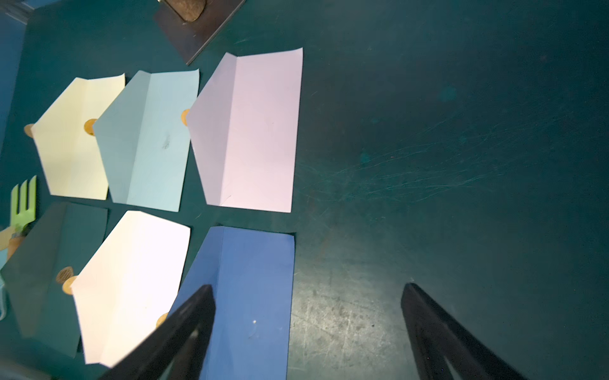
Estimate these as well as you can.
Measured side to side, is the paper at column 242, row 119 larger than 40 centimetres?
No
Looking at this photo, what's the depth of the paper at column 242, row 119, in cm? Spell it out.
Thirty-two centimetres
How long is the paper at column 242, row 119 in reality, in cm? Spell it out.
Twenty-two centimetres
